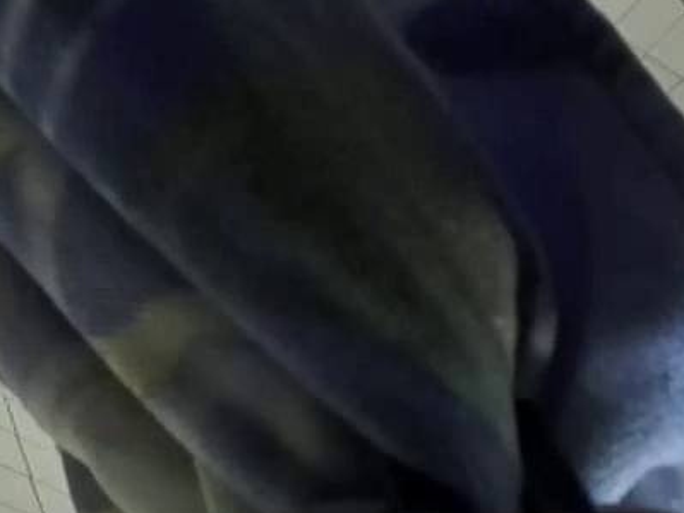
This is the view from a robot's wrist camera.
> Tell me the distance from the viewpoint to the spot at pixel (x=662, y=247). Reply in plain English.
It's about 16.8 cm away.
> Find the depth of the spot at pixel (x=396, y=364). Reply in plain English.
Around 14.5 cm.
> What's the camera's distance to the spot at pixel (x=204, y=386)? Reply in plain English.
Estimated at 15.6 cm.
